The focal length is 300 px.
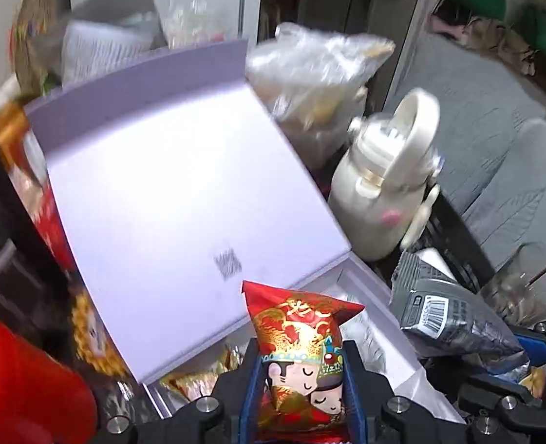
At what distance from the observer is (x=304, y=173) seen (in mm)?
292

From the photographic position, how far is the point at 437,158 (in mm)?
255

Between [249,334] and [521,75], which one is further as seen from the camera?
[521,75]

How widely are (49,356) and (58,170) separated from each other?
16.3cm

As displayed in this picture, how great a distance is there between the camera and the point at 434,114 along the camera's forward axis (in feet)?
0.695

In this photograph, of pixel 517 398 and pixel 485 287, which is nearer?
pixel 517 398

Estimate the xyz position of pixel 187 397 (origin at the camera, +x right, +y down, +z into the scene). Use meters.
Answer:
(-0.068, 0.128, 0.191)

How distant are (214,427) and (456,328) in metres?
0.090

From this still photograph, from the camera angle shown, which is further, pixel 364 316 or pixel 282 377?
pixel 364 316

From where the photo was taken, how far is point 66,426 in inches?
6.19

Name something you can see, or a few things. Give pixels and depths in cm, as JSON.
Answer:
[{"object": "open box", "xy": [364, 281], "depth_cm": 27.9}]

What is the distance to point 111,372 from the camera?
0.720 feet

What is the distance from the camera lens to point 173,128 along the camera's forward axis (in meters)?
0.266

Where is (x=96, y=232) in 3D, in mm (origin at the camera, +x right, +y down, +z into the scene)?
(-145, 3, 216)

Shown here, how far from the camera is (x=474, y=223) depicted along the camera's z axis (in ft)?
1.498

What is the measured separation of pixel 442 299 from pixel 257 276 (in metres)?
0.165

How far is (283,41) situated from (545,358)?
39.0 centimetres

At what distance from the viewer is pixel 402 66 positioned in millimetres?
1637
